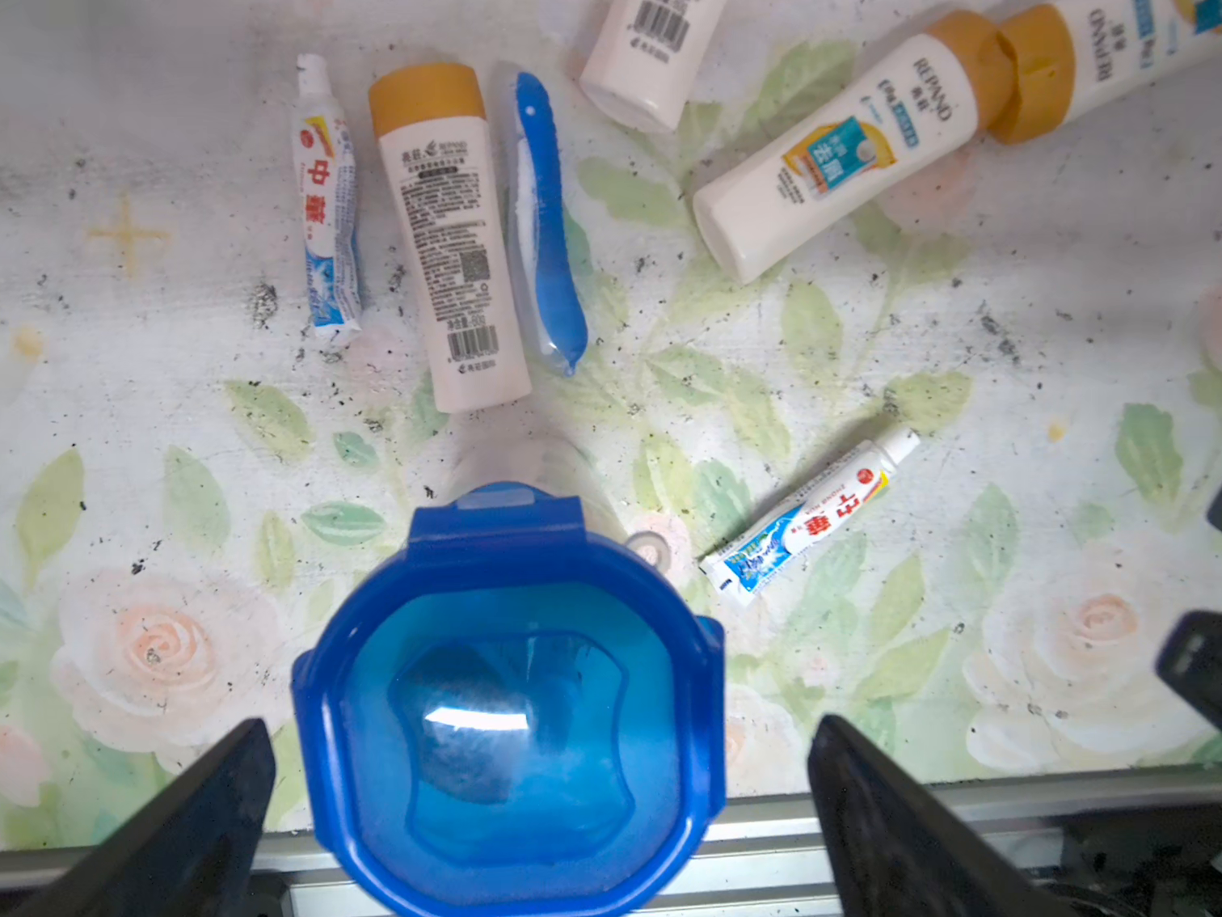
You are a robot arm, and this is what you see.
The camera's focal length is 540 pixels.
What gripper opening do I need for the small bottle at (447, 234)? [cm] Digits only.
=> 3.7
What's the camera's distance to the toothbrush at (545, 217)? [cm] Digits only.
=> 21.3
Need depth of the small bottle at (447, 234) from the camera. [cm] Digits only.
=> 20.2
